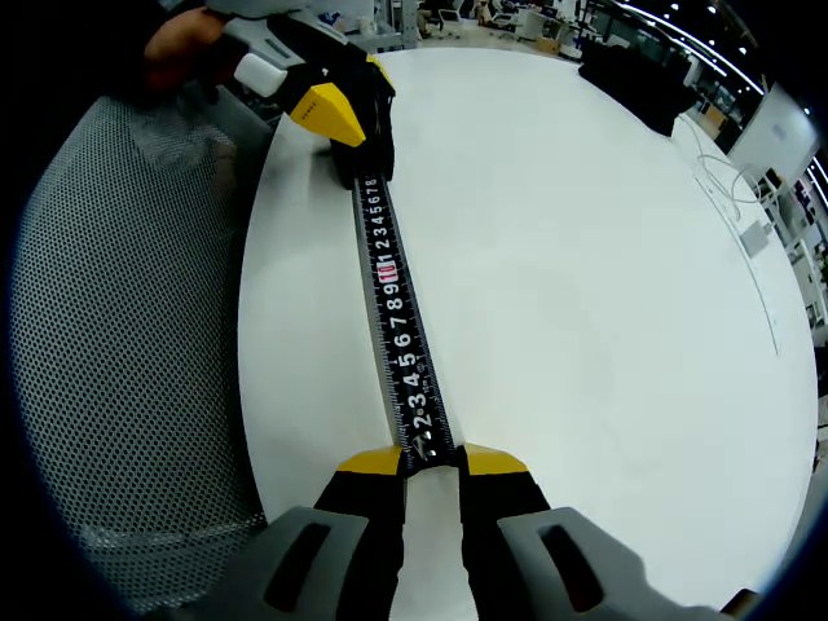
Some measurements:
Not the length, the width: how wide is the black tape measure at 412,397? (in centimetres) Answer in a sentence.
The black tape measure at 412,397 is approximately 2.5 centimeters in width.
Tell me the distance between the camera and the black tape measure at 412,397. (in centimetres) Answer in a sentence.
The picture puts the black tape measure at 412,397 at a depth of 12.6 centimeters.
